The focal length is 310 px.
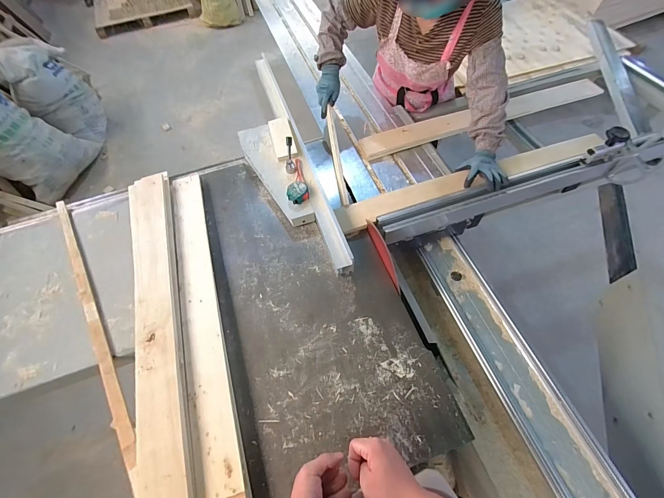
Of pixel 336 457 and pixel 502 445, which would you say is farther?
pixel 502 445

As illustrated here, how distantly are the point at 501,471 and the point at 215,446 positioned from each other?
661 mm

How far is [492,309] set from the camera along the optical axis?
0.891 m

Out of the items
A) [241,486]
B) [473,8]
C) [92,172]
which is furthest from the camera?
[92,172]

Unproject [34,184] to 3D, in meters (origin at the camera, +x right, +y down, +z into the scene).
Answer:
(-1.402, -0.305, 1.452)

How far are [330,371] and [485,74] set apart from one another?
3.196ft

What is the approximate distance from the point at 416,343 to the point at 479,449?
12.33 inches

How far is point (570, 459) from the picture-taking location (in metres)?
0.692

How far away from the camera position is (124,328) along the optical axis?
0.772 meters

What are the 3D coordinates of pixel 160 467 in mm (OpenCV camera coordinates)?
(-307, 391, 551)

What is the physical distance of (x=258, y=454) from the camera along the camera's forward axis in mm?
634

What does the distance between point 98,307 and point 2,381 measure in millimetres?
211

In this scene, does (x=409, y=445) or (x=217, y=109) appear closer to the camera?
(x=409, y=445)

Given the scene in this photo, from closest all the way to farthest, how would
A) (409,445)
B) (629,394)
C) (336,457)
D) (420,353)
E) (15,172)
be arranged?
1. (336,457)
2. (409,445)
3. (420,353)
4. (629,394)
5. (15,172)

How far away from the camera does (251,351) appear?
29.62 inches

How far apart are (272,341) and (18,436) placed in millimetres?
1028

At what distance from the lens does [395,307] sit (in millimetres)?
805

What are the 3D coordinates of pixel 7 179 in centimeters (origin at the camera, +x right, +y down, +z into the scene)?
(-145.1, -31.0, 138.1)

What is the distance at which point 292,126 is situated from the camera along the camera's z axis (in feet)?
3.486

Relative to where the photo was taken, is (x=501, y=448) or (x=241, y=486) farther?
(x=501, y=448)

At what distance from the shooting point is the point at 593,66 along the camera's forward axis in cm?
147.0

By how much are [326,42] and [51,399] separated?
157.8cm

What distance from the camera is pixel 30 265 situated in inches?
31.84
